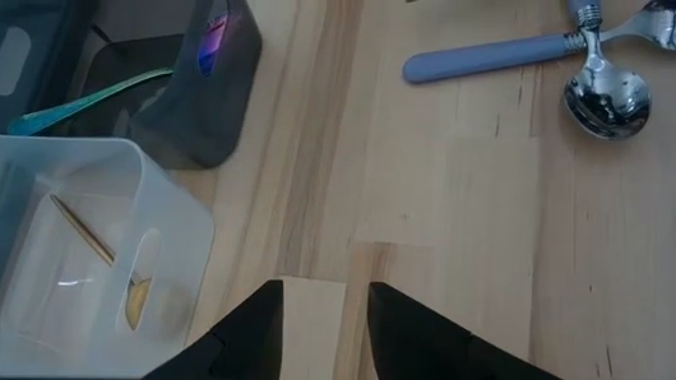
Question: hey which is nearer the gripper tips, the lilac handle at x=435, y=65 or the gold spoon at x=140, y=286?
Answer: gold spoon

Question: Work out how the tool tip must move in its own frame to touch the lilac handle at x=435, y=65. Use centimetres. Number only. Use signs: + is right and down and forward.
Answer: 7.4, -6.6, 17.0

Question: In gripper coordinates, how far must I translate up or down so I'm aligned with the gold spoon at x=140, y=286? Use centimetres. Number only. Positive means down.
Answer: 4.7

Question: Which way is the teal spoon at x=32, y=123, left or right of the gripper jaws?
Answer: left

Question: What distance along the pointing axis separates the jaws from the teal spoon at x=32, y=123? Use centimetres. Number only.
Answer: 22.8

